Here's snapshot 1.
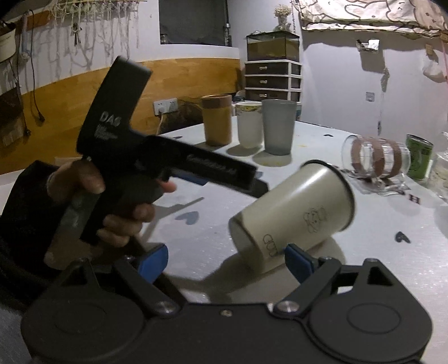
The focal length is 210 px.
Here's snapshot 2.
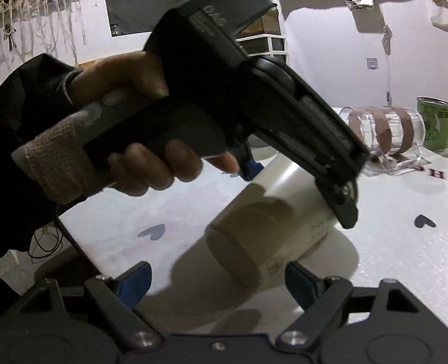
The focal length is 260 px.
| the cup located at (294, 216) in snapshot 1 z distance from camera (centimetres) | 14.6 |
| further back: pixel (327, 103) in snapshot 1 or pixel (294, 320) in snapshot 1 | pixel (327, 103) in snapshot 1 |
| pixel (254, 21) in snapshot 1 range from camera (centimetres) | 120.8 |
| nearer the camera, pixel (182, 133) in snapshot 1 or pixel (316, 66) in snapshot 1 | pixel (182, 133) in snapshot 1 |
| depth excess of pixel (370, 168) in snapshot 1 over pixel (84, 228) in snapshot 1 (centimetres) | 14.2 |
